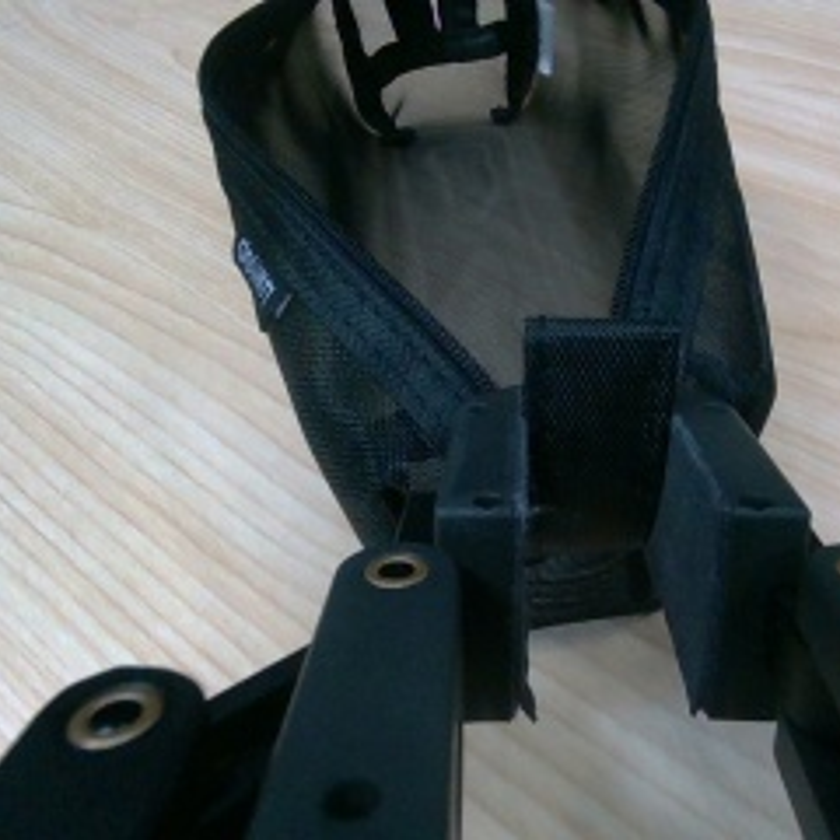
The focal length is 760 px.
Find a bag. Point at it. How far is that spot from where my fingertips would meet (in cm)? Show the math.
Where the fingertips would meet: pixel (573, 463), depth ≈ 11.2 cm
Bag: pixel (481, 253), depth ≈ 23.1 cm
Ahead = object depth − fingertip depth = 23.1 − 11.2 = 11.9 cm
Right of the fingertips ≈ -1.9 cm
Down from the fingertips ≈ -5.7 cm
Total distance = √(ahead² + right² + down²) = √(11.9² + (-1.9)² + (-5.7)²) = 13.3 cm
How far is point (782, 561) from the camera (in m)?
0.075
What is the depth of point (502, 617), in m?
0.076
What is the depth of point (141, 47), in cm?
33.5
